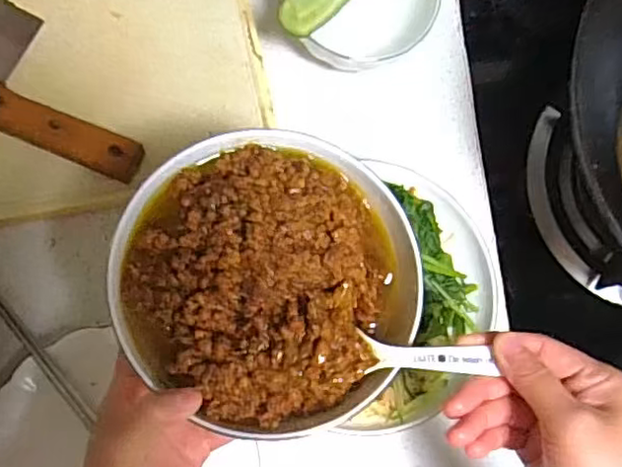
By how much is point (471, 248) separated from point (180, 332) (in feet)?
0.832

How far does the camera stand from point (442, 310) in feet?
1.557

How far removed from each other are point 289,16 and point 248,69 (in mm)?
70

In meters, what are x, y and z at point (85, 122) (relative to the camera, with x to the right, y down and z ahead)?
(-0.160, -0.076, 0.463)

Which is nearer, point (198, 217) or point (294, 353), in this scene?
point (294, 353)

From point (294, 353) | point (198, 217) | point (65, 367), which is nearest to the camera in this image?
point (294, 353)

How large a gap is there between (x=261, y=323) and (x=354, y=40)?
0.993ft

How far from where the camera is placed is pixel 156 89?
49.9cm

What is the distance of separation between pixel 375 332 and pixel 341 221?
69 millimetres

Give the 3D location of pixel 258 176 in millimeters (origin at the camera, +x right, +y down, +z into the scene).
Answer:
(-28, -29, 351)

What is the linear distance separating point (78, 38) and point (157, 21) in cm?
6.0

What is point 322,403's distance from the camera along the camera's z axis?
1.104ft

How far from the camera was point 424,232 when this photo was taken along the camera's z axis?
1.573ft

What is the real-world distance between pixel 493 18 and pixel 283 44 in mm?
191

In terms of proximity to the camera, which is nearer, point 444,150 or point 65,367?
point 65,367

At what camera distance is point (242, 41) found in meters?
0.514

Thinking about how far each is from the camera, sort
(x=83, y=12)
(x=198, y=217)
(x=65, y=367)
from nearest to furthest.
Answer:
1. (x=198, y=217)
2. (x=65, y=367)
3. (x=83, y=12)

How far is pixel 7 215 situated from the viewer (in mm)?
470

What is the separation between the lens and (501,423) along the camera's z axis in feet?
0.989

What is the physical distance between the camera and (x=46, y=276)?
1.547ft

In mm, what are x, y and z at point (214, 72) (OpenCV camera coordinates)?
(-74, -120, 506)

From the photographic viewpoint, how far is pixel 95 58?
49.6 centimetres
